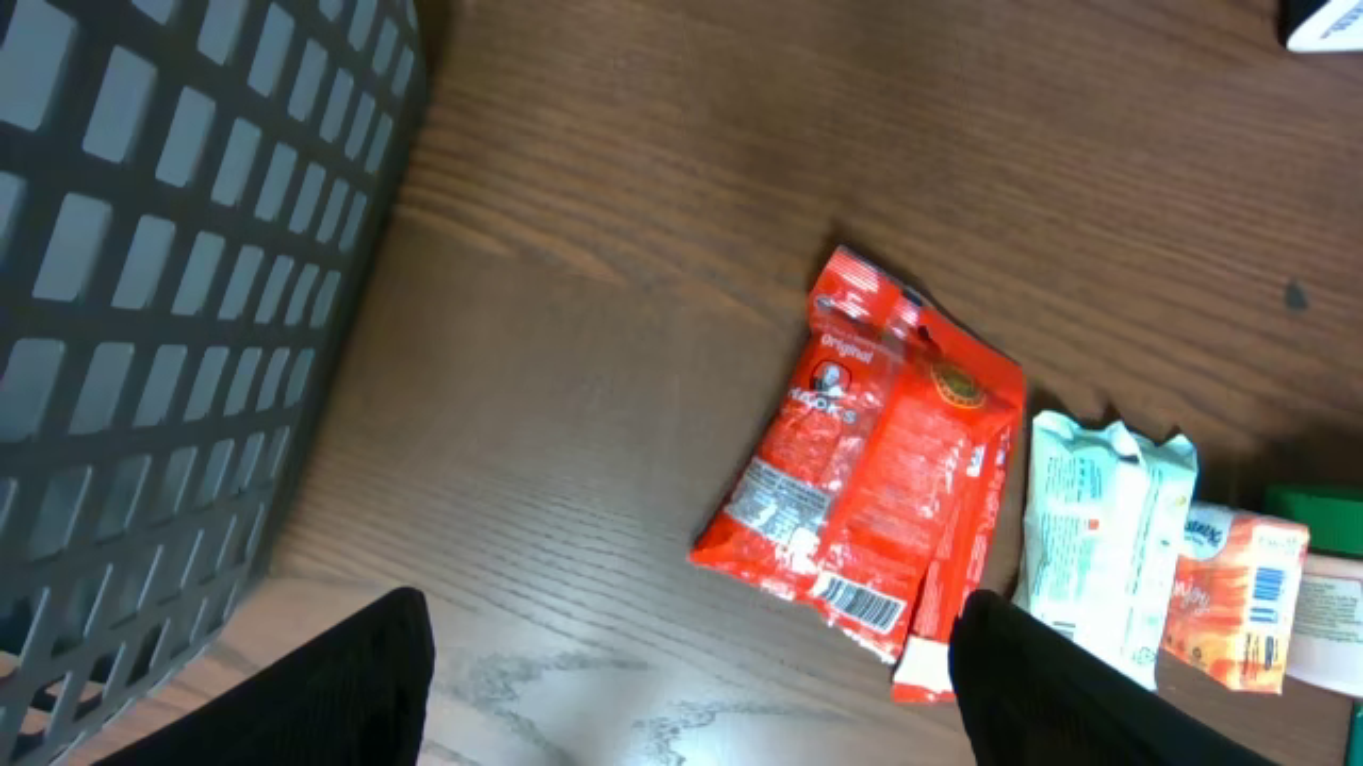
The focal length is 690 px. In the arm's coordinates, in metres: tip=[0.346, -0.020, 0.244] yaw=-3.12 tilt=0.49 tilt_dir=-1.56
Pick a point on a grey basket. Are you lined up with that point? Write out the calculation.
Grey basket: pixel (209, 118)
Spot straight below the gripper: (682, 465)
Offset right in the image ≈ -0.134 m
Offset up in the image ≈ 0.111 m
Image right, in the arm's axes = (cos(yaw), sin(yaw)) = (cos(-3.12), sin(-3.12)) = (-1.000, -0.022)
Image up, in the arm's axes = (-sin(yaw), cos(yaw)) = (0.022, -1.000)
Move = offset right * image right + offset up * image up = -0.134 * (-1.000, -0.022) + 0.111 * (0.022, -1.000) = (0.136, -0.108) m
Goal = tip + move = (0.346, -0.020) + (0.136, -0.108) = (0.482, -0.128) m
Distance to move = sqrt(0.136^2 + (-0.108)^2) = 0.174 m
Lined up (within 0.02 m)? 0.174 >= 0.02, so no
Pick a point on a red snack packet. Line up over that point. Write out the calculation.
Red snack packet: pixel (844, 498)
Spot straight below the gripper: (682, 465)
Offset right in the image ≈ 0.073 m
Offset up in the image ≈ -0.011 m
Image right, in the arm's axes = (cos(yaw), sin(yaw)) = (cos(-3.12), sin(-3.12)) = (-1.000, -0.022)
Image up, in the arm's axes = (-sin(yaw), cos(yaw)) = (0.022, -1.000)
Move = offset right * image right + offset up * image up = 0.073 * (-1.000, -0.022) + (-0.011) * (0.022, -1.000) = (-0.073, 0.009) m
Goal = tip + move = (0.346, -0.020) + (-0.073, 0.009) = (0.273, -0.011) m
Distance to move = sqrt((-0.073)^2 + 0.009^2) = 0.074 m
Lined up before moving (within 0.02 m)? 0.074 >= 0.02, so no
